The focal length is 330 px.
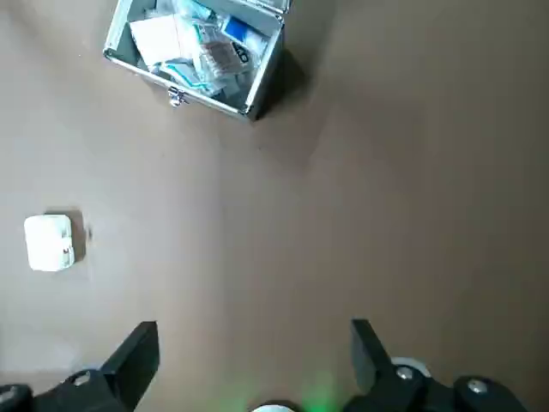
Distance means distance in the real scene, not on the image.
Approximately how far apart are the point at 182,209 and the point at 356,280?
14.99 inches

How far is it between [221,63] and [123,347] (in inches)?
21.82

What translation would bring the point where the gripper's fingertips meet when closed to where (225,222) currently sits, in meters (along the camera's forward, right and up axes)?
(0.514, -0.093, 0.024)

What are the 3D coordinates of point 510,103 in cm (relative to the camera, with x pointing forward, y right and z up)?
(61.8, 44.2, 19.5)

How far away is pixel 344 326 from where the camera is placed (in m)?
0.692

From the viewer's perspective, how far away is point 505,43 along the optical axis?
1.982 feet

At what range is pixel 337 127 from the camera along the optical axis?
63.6cm

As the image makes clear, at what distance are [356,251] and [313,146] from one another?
0.227 metres

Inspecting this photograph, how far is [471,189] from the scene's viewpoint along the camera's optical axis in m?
0.643

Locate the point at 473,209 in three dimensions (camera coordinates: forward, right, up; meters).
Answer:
(0.648, 0.388, -0.005)

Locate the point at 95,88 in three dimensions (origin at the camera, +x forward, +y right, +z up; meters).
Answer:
(0.641, -0.350, 0.231)

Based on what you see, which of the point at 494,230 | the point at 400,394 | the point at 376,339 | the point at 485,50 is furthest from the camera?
the point at 494,230

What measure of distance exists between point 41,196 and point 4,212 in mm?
89

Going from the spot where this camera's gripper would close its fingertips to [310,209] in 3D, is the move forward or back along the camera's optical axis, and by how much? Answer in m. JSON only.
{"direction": "forward", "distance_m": 0.504}

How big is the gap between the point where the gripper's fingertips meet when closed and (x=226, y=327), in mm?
589

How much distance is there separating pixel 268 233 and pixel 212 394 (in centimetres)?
38.2

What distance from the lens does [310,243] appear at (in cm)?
66.9

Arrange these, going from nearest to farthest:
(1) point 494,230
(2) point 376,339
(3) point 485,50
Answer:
(2) point 376,339 < (3) point 485,50 < (1) point 494,230

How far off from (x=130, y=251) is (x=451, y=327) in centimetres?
68.3

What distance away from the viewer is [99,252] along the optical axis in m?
0.688

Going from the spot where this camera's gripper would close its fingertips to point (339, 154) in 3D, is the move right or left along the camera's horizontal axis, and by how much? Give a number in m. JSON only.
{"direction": "right", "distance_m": 0.132}

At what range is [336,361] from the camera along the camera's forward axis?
0.704 metres

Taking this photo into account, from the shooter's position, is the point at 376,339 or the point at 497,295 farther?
the point at 497,295

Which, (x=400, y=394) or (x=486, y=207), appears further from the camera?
(x=486, y=207)

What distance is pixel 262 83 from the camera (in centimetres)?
54.8

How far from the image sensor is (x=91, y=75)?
0.638 m

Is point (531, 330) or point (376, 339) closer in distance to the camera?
point (376, 339)
